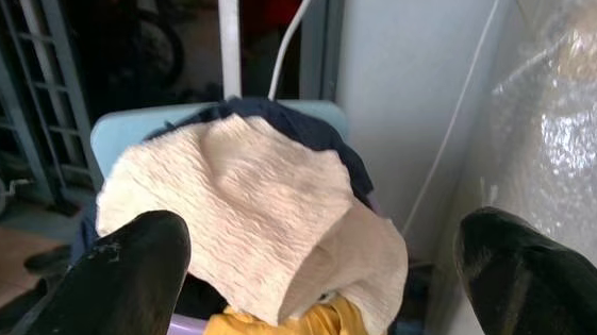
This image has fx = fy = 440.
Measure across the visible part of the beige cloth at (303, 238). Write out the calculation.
Actual size ≈ 28.8 cm
Edge pixels: (121, 156), (403, 284)
Size in the image = √((403 − 121)² + (284 − 156)²) = 310 px
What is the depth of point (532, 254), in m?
0.076
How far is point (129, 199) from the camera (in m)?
0.369
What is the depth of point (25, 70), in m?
1.177
